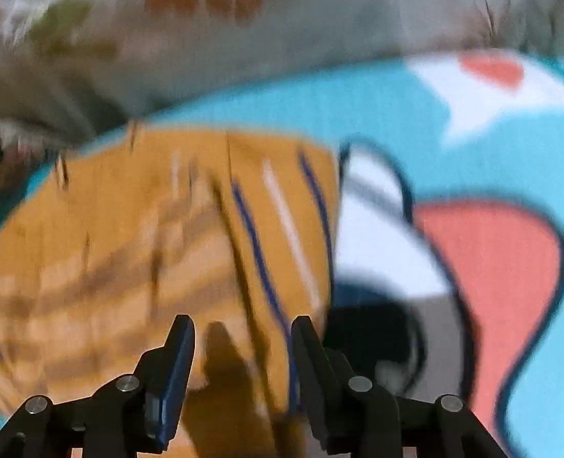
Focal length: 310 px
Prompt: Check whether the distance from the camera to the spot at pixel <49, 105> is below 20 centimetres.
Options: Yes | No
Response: No

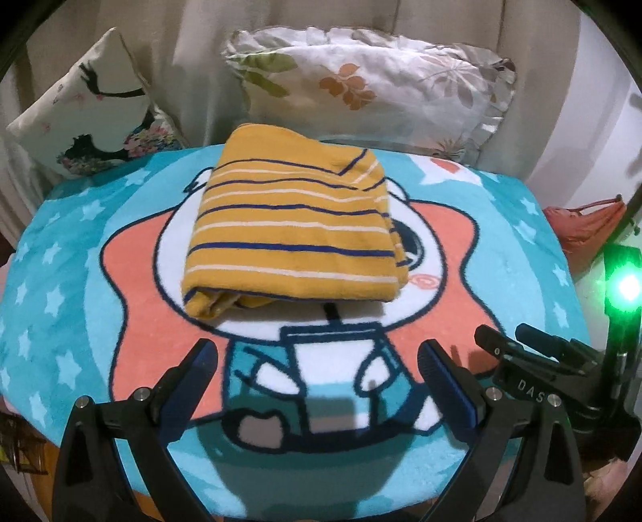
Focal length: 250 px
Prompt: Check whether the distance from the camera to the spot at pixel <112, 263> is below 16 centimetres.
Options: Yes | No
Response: No

